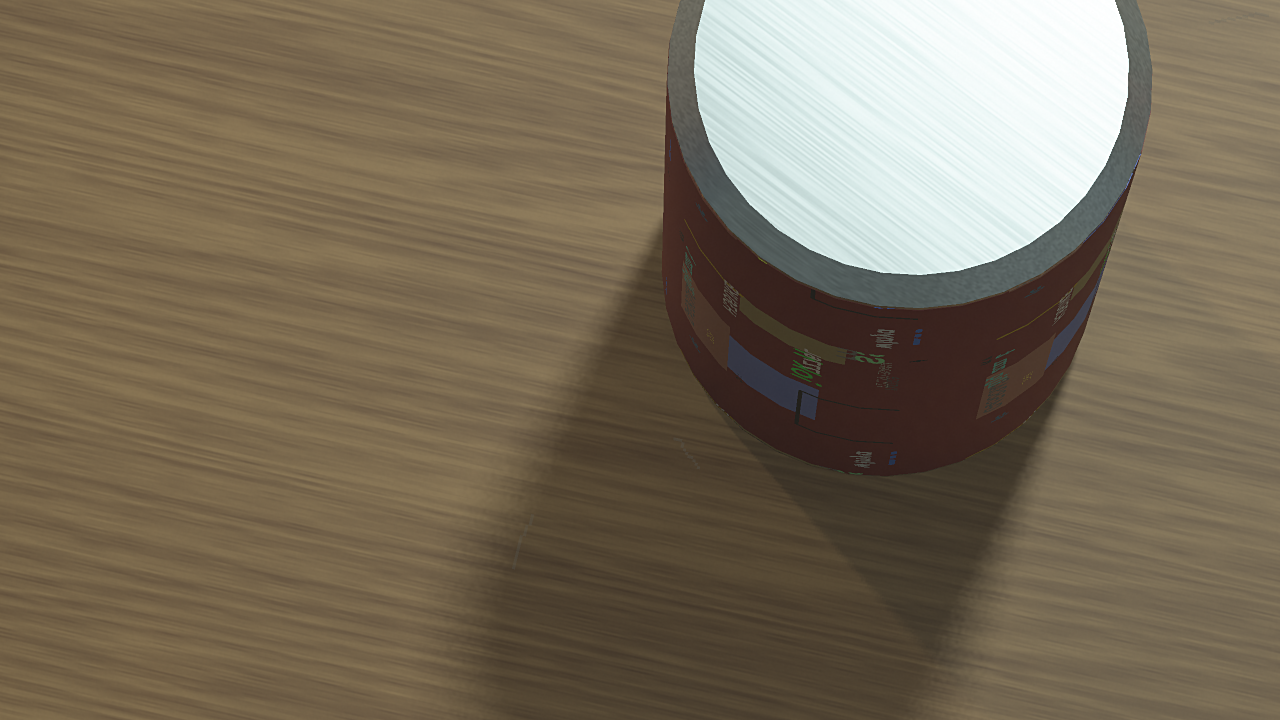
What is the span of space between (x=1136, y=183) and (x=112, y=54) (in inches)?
7.09

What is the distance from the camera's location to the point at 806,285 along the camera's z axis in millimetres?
756

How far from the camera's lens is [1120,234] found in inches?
34.18

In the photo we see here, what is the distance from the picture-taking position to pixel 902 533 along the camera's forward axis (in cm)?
85.4

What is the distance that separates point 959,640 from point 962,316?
0.338 feet

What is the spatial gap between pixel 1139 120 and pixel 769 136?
0.185 ft

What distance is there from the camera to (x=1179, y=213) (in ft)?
2.852

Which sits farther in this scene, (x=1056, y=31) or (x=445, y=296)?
(x=445, y=296)

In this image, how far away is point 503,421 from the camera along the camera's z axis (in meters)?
0.859

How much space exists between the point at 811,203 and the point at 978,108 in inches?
1.16

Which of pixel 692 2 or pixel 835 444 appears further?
pixel 835 444

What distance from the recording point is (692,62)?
761 mm

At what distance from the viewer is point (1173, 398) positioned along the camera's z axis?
860 mm

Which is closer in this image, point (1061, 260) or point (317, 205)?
point (1061, 260)

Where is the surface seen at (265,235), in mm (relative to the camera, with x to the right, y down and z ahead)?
(-65, -22, 868)

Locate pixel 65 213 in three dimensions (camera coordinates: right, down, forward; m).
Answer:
(-0.100, -0.025, 0.869)

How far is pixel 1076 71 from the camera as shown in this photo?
0.760 metres

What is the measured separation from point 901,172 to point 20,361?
18.2 centimetres

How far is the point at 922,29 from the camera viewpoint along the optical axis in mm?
762

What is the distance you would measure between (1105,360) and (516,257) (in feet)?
0.338

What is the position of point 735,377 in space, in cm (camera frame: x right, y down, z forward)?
(1.6, 0.3, 82.8)
